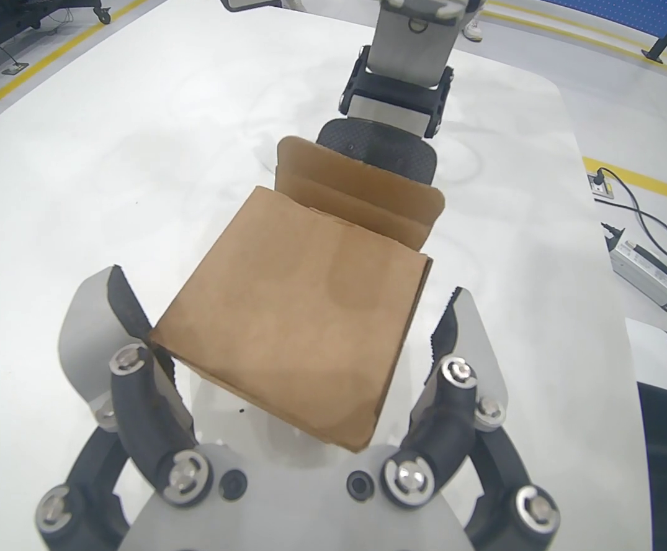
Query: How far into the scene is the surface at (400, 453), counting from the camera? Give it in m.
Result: 0.06 m
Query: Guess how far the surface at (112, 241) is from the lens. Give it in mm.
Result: 198 mm
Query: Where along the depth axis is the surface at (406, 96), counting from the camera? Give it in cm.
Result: 15 cm
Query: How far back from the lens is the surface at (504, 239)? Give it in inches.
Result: 10 in
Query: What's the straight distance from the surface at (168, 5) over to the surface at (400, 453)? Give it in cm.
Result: 62 cm
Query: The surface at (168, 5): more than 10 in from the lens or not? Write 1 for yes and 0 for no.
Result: 1
